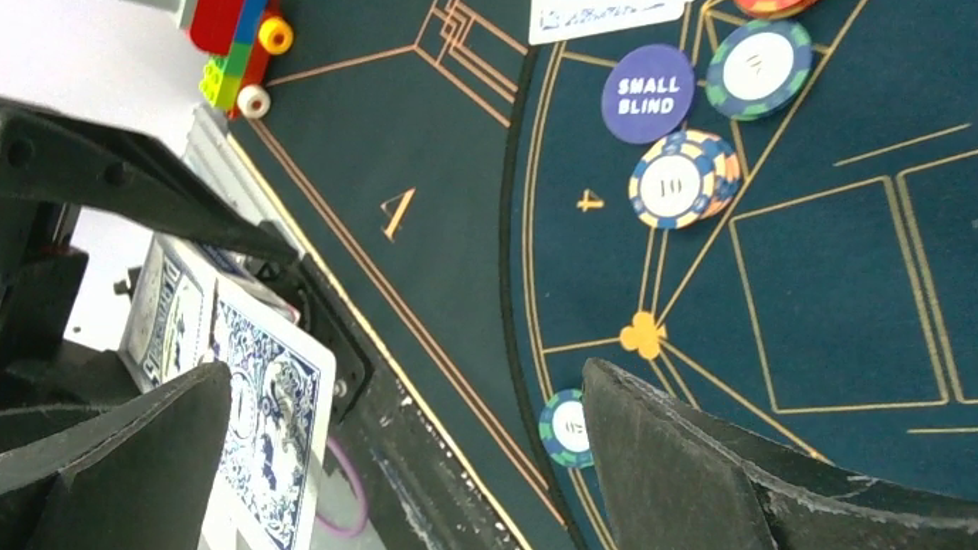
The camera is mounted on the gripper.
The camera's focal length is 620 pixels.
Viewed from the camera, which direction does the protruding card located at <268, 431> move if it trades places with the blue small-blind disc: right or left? right
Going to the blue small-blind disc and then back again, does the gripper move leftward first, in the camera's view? no
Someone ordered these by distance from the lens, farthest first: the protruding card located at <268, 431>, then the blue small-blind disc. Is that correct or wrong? wrong
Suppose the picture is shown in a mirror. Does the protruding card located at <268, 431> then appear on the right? yes
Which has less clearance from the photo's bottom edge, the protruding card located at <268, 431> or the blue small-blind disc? the protruding card
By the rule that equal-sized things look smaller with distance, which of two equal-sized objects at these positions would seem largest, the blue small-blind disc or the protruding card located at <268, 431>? the protruding card
